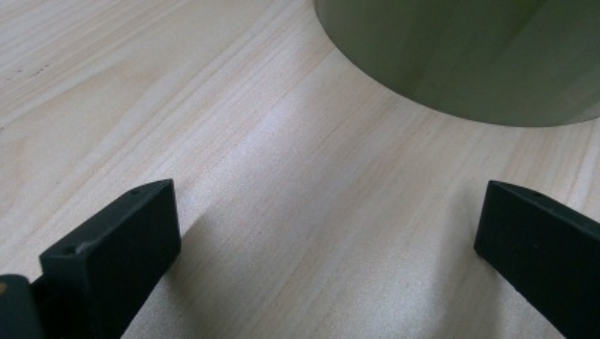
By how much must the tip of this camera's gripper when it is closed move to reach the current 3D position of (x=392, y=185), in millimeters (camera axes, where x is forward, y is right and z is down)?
(-5, 23, -2)

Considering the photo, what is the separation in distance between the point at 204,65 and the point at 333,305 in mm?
109

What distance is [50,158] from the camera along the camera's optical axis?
0.113 m

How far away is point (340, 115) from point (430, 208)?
0.048m

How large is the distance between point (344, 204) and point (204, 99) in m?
0.070

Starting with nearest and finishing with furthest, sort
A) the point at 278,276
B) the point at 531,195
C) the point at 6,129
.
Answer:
the point at 531,195 → the point at 278,276 → the point at 6,129

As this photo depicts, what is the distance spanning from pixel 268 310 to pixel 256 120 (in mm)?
68

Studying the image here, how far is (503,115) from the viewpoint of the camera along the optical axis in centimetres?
11.3

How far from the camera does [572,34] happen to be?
81 mm

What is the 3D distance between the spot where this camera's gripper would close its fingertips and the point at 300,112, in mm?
33

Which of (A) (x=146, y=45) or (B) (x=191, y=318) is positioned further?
(A) (x=146, y=45)

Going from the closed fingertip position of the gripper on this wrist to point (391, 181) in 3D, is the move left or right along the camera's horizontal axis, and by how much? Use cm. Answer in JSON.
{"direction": "right", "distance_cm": 2.3}

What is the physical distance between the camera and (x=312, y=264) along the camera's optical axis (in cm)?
9.6

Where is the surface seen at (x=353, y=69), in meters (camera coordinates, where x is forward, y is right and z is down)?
(0.132, 0.023, -0.043)

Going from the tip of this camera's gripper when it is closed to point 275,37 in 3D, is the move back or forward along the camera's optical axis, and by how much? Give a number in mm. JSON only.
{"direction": "forward", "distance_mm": 28}

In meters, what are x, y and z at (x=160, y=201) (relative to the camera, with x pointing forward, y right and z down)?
(0.075, -0.034, 0.008)

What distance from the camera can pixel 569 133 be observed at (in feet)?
0.387

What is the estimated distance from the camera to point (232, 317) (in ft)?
0.294

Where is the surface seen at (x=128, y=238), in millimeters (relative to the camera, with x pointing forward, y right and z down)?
(63, -35, 14)

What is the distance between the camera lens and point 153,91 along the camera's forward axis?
0.417ft

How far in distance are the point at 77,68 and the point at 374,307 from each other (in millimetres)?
152

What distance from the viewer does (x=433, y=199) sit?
10.6cm

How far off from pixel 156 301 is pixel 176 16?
0.420ft

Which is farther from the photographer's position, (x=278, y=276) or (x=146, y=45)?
(x=146, y=45)

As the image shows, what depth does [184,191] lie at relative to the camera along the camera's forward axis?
107 millimetres

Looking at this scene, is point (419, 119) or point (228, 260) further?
point (419, 119)

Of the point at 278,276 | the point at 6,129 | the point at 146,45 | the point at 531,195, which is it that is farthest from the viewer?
the point at 146,45
